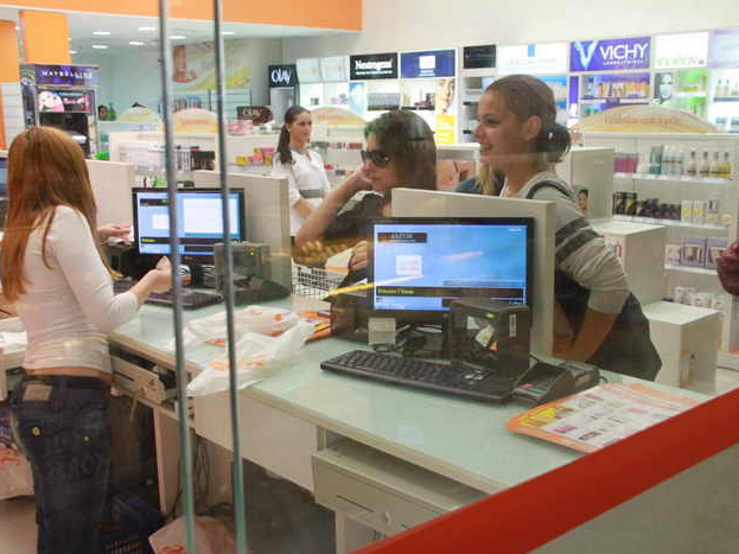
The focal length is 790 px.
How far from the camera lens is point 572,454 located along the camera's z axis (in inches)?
61.4

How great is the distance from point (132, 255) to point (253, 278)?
429 mm

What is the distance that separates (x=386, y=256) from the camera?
87.7 inches

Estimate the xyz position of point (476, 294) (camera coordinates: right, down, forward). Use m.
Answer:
(0.29, 0.05, 2.16)

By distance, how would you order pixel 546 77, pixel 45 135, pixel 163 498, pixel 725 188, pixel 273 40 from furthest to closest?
pixel 546 77 > pixel 725 188 > pixel 273 40 > pixel 163 498 > pixel 45 135

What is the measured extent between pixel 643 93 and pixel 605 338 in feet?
13.9

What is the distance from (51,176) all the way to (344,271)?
4.44 feet

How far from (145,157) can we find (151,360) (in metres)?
1.99

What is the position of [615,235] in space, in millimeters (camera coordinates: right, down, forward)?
(925, -156, 2964)

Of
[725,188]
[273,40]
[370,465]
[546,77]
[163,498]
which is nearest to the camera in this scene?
[370,465]

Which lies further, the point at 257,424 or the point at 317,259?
the point at 317,259

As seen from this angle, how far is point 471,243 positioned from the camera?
2145 millimetres

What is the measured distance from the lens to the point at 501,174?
7.80ft

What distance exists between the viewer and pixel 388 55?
4480 mm

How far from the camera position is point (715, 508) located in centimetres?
210

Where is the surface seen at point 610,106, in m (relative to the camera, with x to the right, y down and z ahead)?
(1.79, -1.27, 5.85)

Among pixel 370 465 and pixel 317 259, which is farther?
pixel 317 259

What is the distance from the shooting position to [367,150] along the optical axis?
2.95 m

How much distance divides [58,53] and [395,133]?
55.2 inches

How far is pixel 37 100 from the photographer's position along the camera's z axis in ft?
4.71

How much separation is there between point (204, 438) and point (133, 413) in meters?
0.35

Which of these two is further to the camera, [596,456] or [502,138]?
[502,138]

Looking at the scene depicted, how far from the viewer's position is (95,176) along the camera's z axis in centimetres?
240
